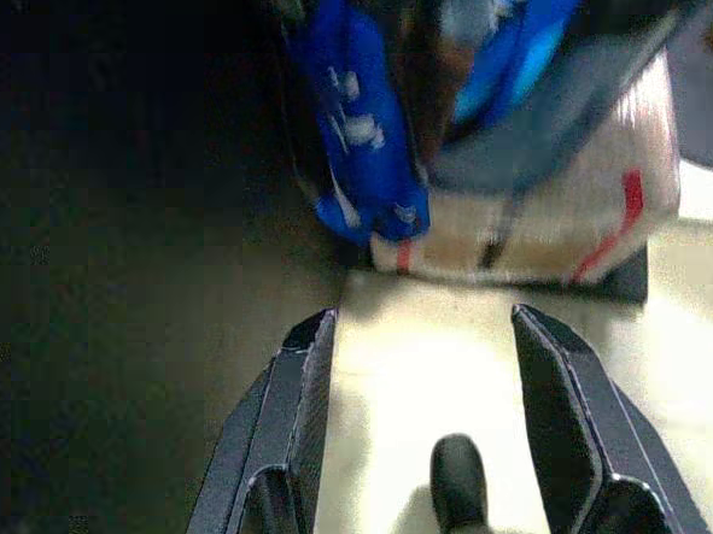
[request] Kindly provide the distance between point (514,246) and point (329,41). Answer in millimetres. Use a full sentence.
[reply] The Euclidean distance from point (514,246) to point (329,41) measures 434 millimeters.
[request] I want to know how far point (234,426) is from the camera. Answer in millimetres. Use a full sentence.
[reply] From the lens, point (234,426) is about 78 millimeters away.
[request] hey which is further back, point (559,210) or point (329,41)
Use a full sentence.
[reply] Of point (559,210) and point (329,41), the one sitting further away is point (559,210).
